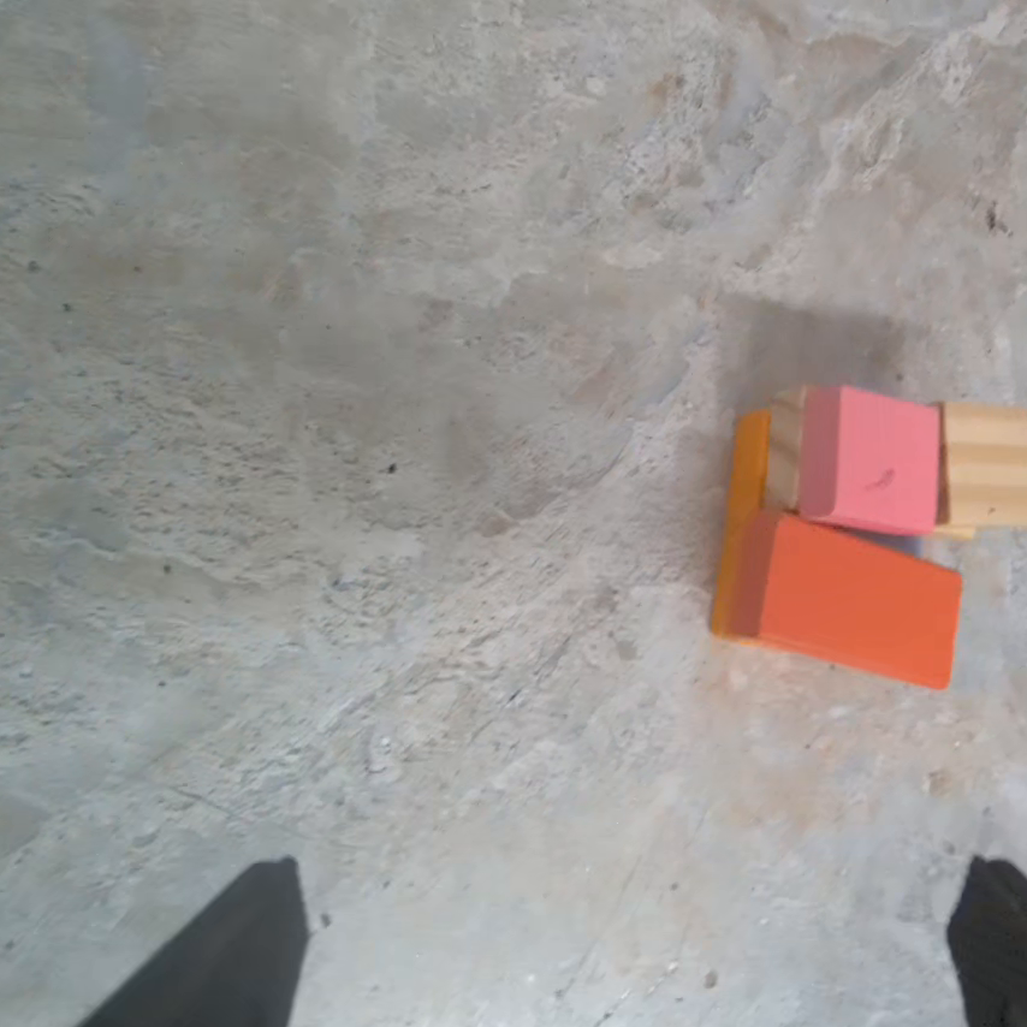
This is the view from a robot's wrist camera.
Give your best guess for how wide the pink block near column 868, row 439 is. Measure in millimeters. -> 34
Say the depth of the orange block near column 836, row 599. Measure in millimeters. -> 201
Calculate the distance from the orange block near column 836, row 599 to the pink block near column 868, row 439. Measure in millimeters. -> 38
